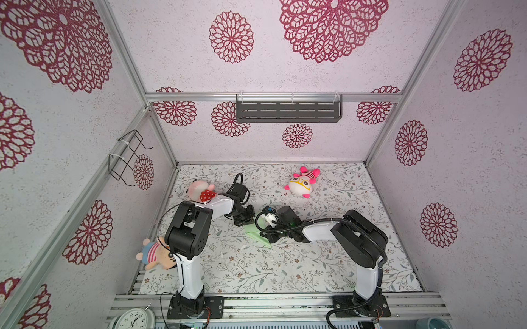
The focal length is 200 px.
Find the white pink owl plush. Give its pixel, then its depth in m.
(301, 185), 1.028 m
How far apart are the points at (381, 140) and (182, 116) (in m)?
1.07
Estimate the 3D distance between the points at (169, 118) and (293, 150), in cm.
70.1
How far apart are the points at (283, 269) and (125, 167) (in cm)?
74.1
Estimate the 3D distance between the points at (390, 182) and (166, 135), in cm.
123.9
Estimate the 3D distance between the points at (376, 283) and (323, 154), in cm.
81.0
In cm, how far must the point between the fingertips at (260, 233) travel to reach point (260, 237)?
2.2
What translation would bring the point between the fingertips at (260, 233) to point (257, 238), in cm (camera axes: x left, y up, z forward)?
1.6, -1.7, -1.8
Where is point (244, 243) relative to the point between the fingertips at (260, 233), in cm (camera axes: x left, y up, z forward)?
7.5, -3.8, -1.9
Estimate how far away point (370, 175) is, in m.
1.25
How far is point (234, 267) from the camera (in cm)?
85.1
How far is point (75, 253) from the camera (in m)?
0.62
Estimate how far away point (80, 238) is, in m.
0.63
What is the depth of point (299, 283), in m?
0.81
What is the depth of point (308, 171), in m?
1.12
